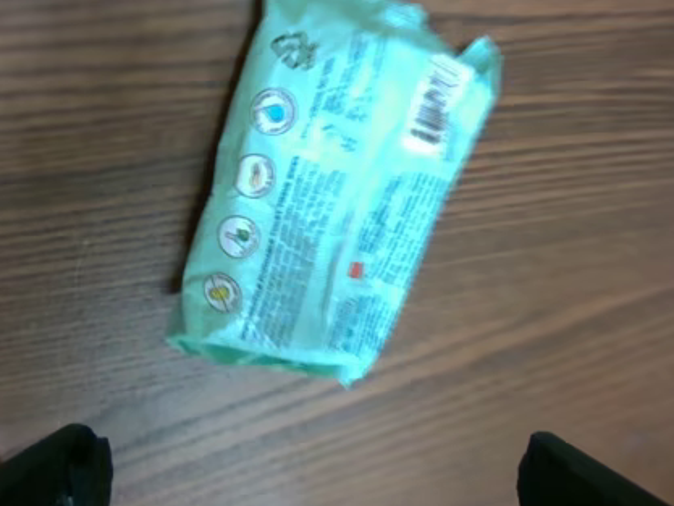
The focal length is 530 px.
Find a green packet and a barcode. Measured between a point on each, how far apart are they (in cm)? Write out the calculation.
Green packet: pixel (359, 112), depth: about 15.2 cm
Barcode: pixel (442, 84), depth: about 15.8 cm
Gap across the image: about 2.7 cm
Depth gap = 15.8 - 15.2 = 0.6 cm
Distance = sqrt(gap across the image^2 + depth gap^2) = sqrt(2.7^2 + 0.6^2) = 2.8 cm
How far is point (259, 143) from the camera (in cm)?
14.9
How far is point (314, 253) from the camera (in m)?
0.168
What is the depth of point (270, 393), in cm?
21.7
